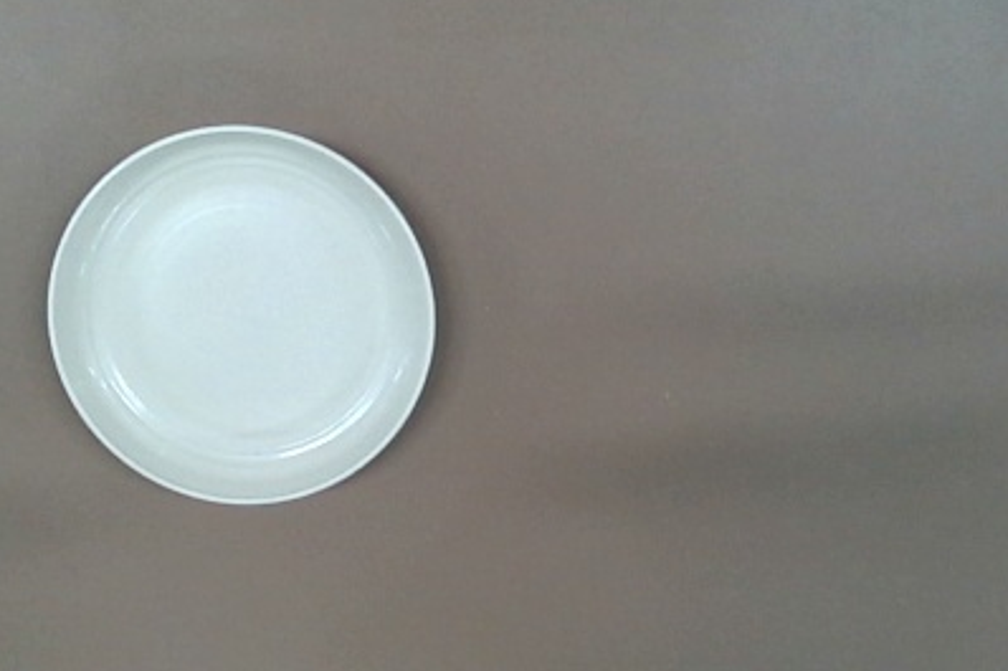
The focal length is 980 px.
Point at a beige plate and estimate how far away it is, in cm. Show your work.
Location: (239, 315)
Edges: (46, 316), (434, 316)
Size in pixels = 434 - 46 = 388 px
True size ≈ 19.9 cm
Depth = focal length × true size / size in pixels = 980 × 19.9 / 388 = 50.3 cm
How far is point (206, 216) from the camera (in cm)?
50.6
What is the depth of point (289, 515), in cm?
55.1
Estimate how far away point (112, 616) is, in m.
0.57
